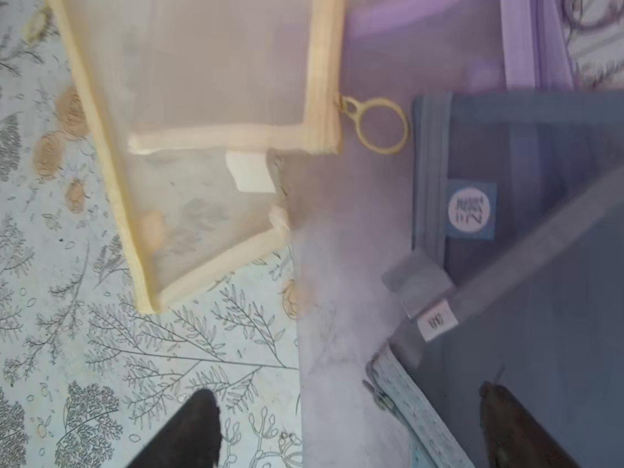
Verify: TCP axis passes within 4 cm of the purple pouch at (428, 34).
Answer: No
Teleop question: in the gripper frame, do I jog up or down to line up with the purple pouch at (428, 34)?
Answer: Up
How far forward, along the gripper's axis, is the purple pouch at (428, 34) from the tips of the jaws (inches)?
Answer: ~5.1 in
